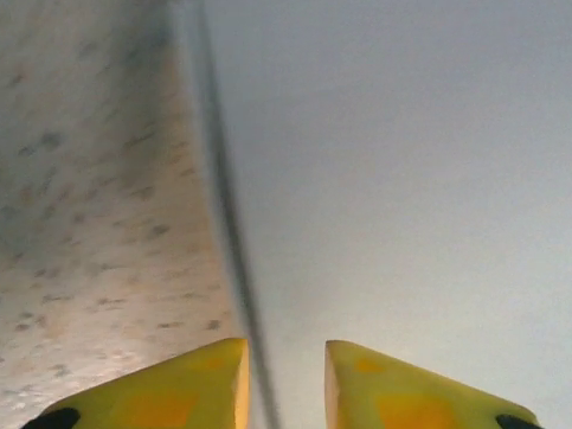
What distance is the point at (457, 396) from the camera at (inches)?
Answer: Roughly 2.7 inches.
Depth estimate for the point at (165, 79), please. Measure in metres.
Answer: Roughly 0.134 metres.
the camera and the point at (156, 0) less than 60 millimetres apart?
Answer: No.
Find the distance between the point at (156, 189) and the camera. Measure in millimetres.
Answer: Roughly 135 millimetres.
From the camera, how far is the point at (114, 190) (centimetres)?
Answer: Roughly 12.8 centimetres.
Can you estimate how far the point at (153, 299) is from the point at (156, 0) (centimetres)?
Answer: Roughly 8.7 centimetres.
